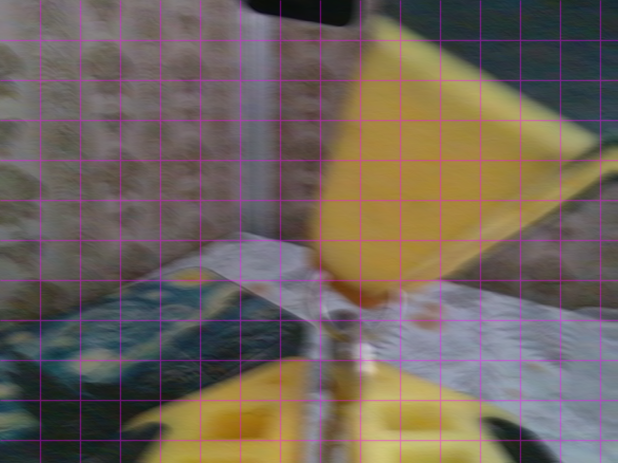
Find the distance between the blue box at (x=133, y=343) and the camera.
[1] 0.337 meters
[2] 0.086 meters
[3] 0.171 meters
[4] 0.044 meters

[1] 0.337 meters

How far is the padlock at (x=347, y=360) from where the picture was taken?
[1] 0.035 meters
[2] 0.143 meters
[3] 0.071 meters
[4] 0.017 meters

[3] 0.071 meters

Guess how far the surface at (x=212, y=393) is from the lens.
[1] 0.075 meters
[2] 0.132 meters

[1] 0.075 meters

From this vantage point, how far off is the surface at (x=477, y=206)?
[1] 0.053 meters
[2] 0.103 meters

[1] 0.053 meters

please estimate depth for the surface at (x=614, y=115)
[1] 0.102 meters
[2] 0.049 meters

[2] 0.049 meters

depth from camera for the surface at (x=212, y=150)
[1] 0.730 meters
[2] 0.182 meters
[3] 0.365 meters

[1] 0.730 meters

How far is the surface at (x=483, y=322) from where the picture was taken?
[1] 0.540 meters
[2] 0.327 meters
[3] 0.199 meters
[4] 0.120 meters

[1] 0.540 meters

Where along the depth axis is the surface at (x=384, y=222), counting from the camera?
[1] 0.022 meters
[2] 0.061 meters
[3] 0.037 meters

[2] 0.061 meters

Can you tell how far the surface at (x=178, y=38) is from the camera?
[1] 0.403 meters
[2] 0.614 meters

[2] 0.614 meters

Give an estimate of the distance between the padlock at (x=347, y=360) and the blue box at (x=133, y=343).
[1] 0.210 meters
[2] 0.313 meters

[2] 0.313 meters

